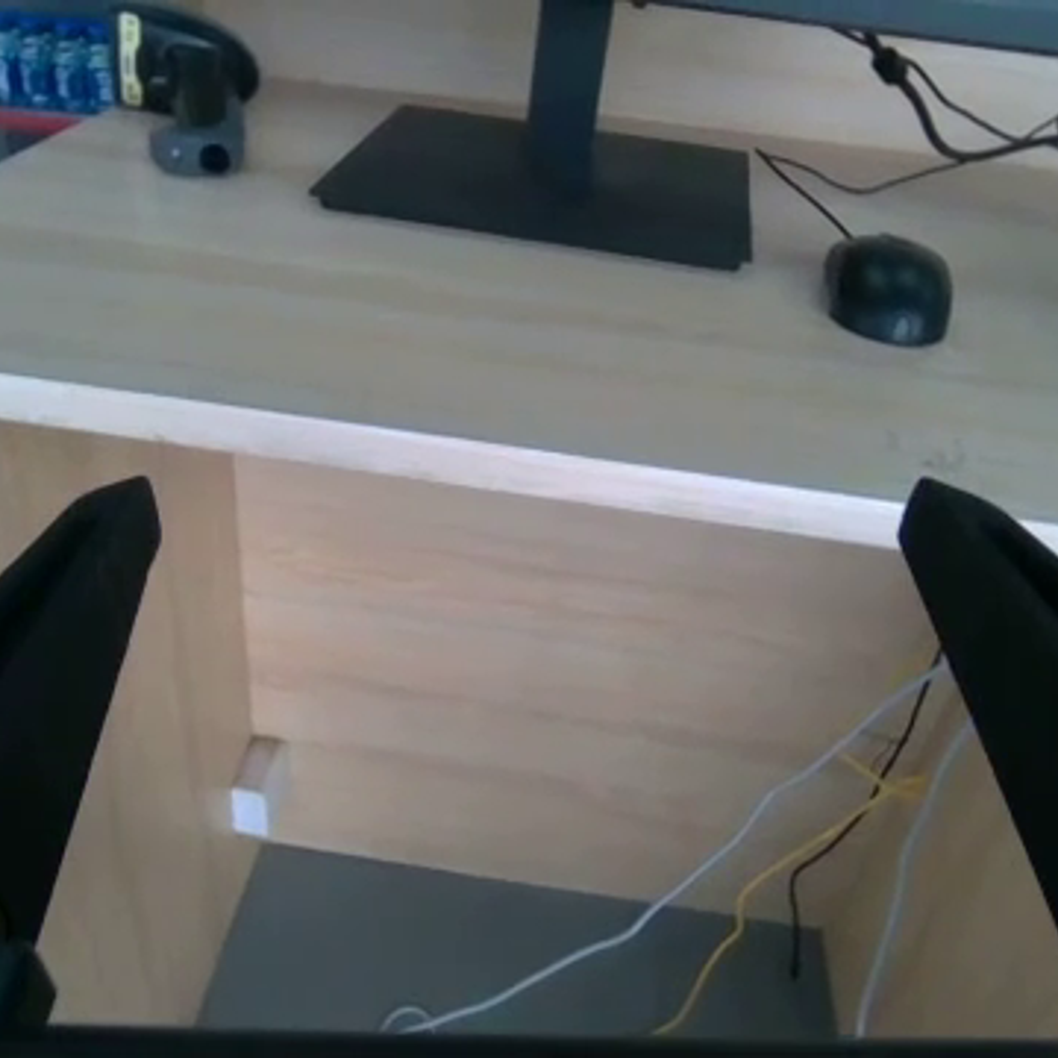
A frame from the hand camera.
[request] Which side should I shove the black mouse from, left or right, so it slides out of the frame across the more distant side edge?
[reply] right
[request] If the black mouse were shoved to the right across the picture, would it head toward the middle or the edge?
[reply] the edge
